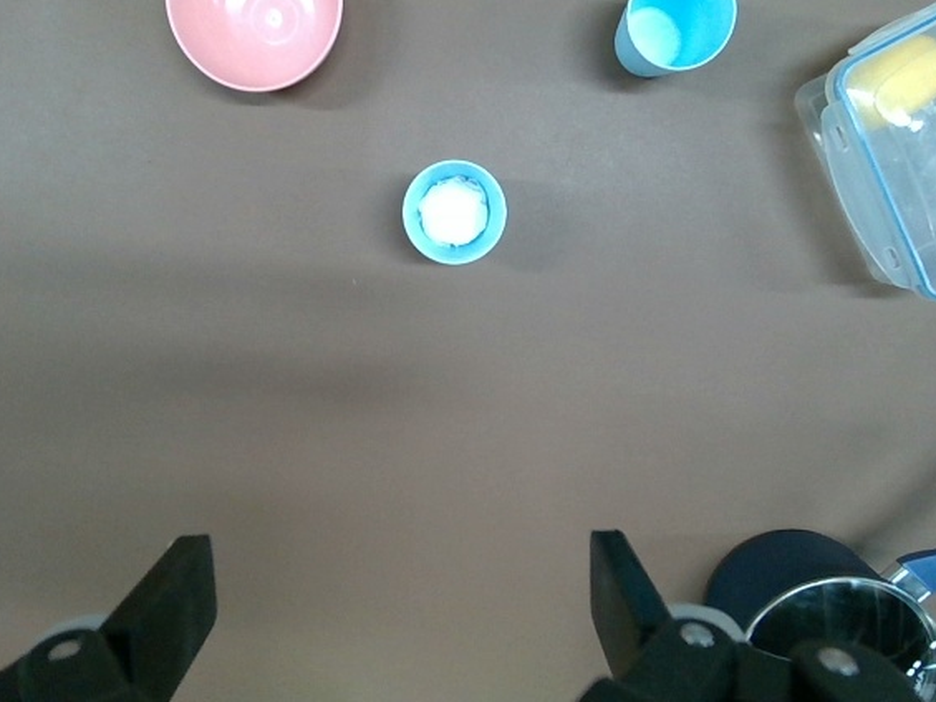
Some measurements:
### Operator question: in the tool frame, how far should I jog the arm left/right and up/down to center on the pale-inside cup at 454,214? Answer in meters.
Shift 0.021 meters right and 0.093 meters up.

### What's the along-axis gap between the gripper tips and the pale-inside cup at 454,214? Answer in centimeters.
It's 37.3 centimeters.

